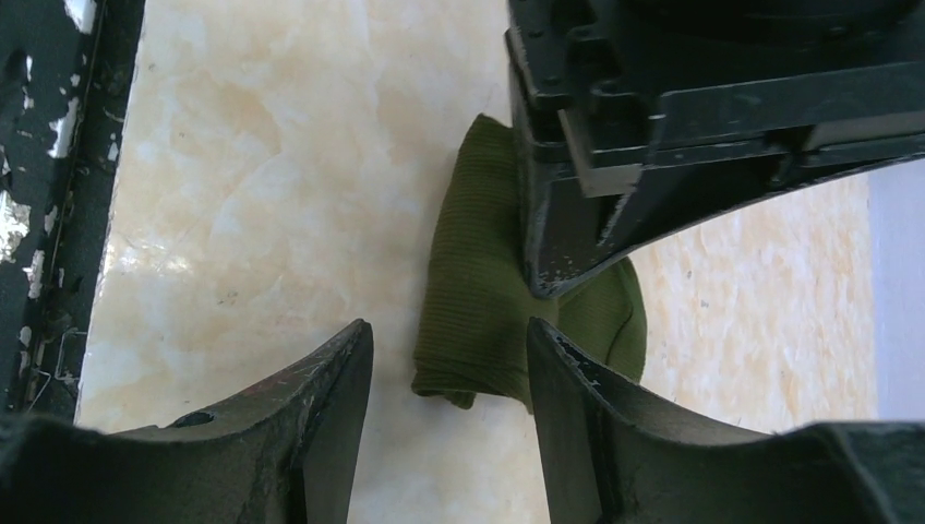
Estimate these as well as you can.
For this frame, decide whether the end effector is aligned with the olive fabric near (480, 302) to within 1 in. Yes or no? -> Yes
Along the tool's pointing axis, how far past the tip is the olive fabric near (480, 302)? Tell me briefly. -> Roughly 0.5 in.
